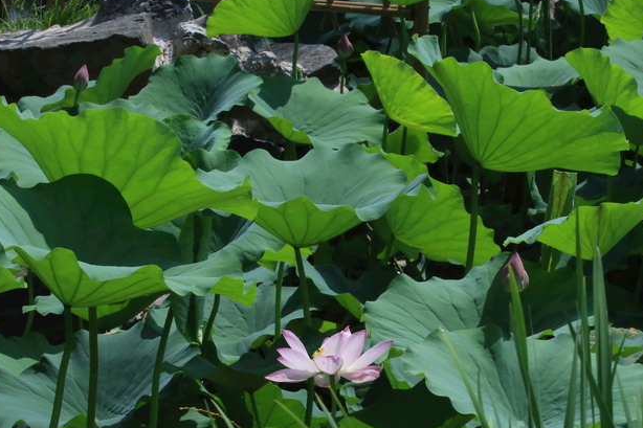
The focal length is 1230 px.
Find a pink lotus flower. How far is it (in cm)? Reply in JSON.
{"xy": [330, 359], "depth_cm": 184.6}
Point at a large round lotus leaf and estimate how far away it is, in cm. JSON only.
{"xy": [85, 239], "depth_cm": 215.9}
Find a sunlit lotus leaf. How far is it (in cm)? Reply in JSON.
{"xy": [116, 158], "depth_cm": 219.2}
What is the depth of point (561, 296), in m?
2.490
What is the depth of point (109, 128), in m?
2.157
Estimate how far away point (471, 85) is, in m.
2.488
